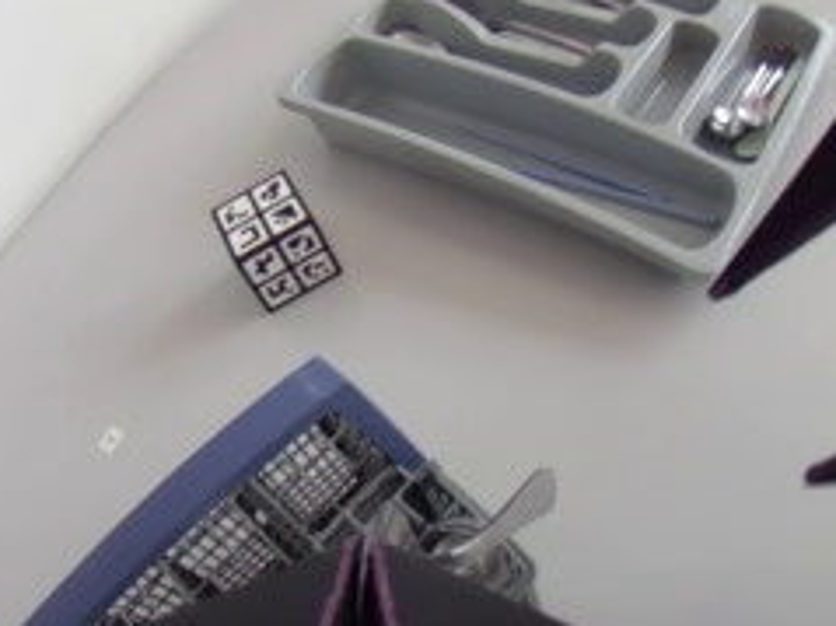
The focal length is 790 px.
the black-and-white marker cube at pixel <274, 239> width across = 2.2 inches.
